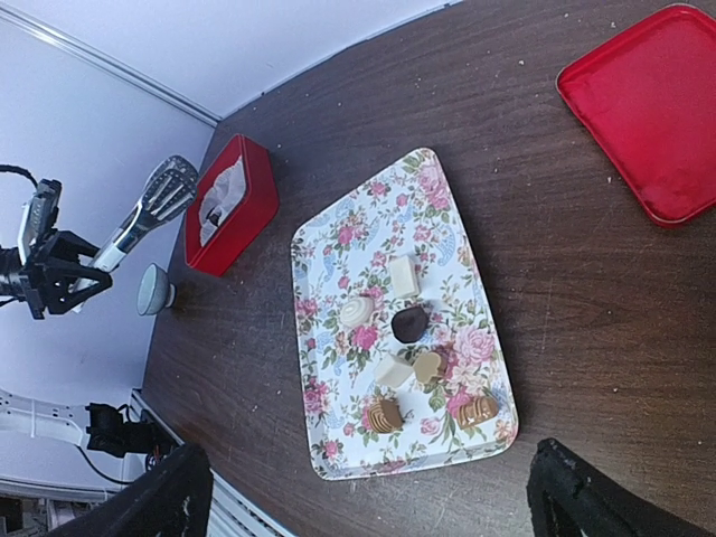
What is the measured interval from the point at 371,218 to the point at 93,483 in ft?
3.045

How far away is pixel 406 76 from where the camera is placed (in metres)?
0.453

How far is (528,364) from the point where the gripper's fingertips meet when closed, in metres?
0.209

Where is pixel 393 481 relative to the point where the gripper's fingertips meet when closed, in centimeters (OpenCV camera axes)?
(2.5, 13.7, 20.8)

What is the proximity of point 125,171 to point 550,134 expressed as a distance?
0.873 m

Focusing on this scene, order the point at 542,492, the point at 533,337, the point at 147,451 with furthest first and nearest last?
the point at 147,451, the point at 533,337, the point at 542,492

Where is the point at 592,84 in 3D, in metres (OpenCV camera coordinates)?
(0.211, -0.167, 0.278)

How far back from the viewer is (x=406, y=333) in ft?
1.033

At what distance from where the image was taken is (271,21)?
1.886 feet

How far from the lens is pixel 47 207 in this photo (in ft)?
0.968

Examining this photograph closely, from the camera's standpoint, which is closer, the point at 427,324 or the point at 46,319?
the point at 427,324

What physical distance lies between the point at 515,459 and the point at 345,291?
0.782ft

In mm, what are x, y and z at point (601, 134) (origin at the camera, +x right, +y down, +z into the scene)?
(201, -111, 264)

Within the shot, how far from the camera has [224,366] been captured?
1.721 ft

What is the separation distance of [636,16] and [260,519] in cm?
71.3

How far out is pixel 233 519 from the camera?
1.371 ft

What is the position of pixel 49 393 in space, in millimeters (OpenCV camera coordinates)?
(-704, 285, 615)

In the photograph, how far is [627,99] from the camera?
254 mm

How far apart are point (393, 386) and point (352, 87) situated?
42.8 cm

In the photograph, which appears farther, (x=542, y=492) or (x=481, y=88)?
(x=481, y=88)

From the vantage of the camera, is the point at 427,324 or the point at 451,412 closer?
the point at 451,412

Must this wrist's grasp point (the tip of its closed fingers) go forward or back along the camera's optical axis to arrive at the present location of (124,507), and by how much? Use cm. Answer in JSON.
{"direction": "back", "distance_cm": 3.5}

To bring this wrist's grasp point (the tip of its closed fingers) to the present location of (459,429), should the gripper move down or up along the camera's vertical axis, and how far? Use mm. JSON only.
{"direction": "down", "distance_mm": 75}

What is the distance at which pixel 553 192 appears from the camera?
0.286m

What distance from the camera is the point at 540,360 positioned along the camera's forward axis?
0.255 metres

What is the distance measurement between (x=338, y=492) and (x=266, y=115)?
2.151ft

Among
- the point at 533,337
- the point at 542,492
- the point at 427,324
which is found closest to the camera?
the point at 542,492
